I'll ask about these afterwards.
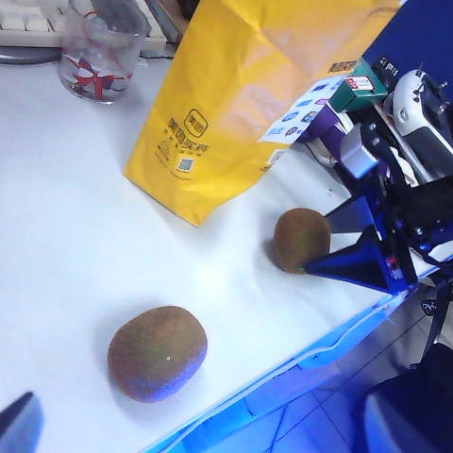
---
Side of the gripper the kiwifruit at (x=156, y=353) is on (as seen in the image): left
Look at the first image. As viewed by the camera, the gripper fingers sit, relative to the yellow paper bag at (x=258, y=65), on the left.
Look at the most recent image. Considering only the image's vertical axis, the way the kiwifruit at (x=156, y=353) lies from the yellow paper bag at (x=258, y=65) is down.
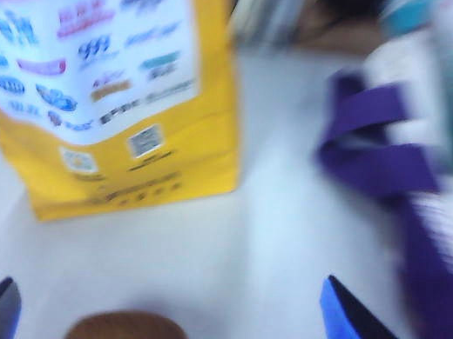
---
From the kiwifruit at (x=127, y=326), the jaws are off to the right as seen in the photo.
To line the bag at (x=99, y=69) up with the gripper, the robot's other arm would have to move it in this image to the right.
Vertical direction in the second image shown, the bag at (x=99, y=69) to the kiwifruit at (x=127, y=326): down.
